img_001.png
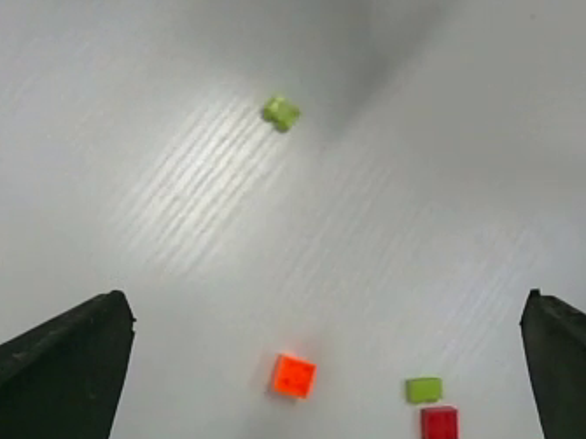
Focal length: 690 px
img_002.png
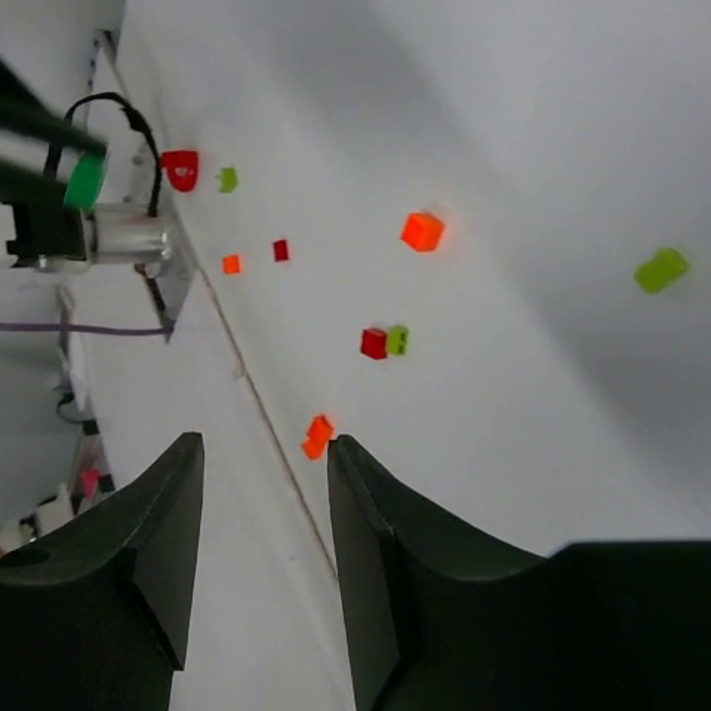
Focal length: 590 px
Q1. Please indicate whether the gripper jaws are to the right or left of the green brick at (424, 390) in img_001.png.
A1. Left

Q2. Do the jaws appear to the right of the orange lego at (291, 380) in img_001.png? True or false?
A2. True

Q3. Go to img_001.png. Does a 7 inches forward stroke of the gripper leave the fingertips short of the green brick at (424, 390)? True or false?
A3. False

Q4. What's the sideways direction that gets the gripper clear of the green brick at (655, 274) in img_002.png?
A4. Left

